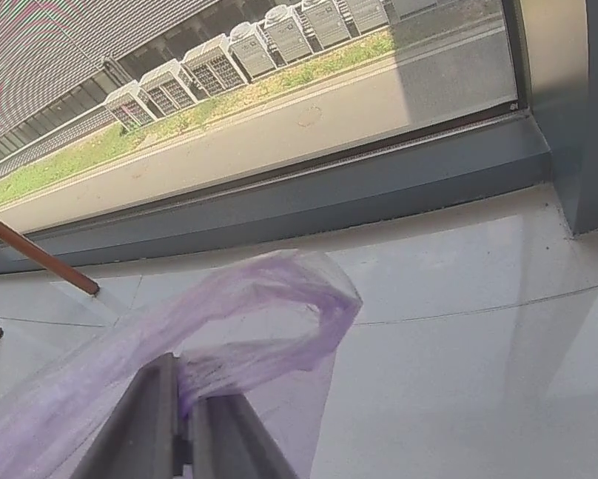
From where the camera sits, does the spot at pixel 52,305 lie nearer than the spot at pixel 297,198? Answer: no
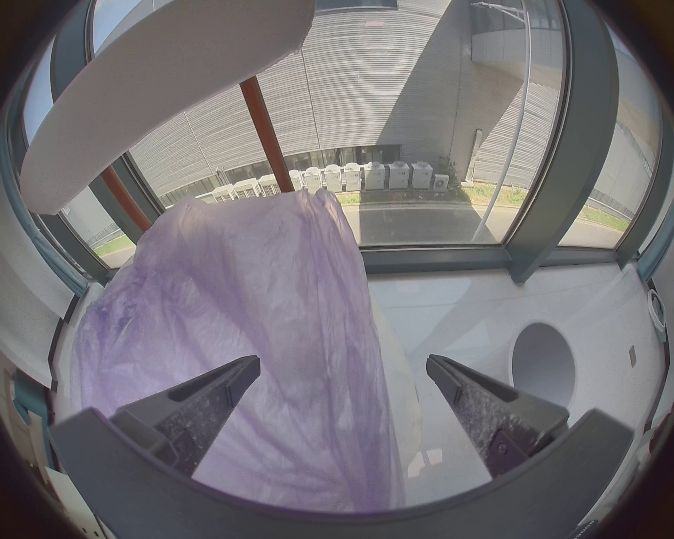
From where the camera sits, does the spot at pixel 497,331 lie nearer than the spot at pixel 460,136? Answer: no
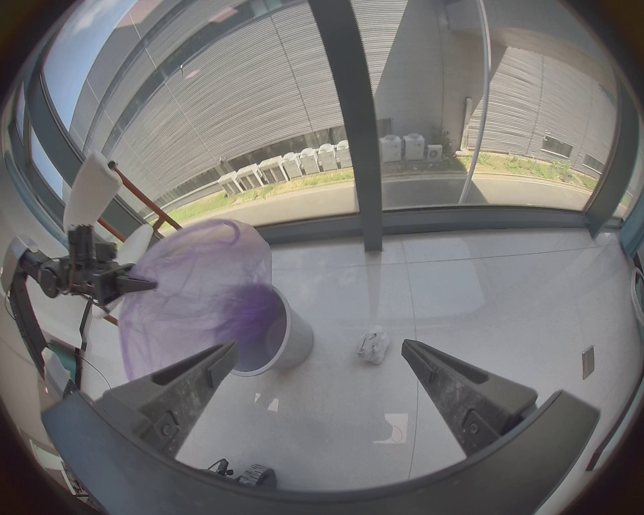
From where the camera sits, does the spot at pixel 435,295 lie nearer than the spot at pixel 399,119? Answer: no
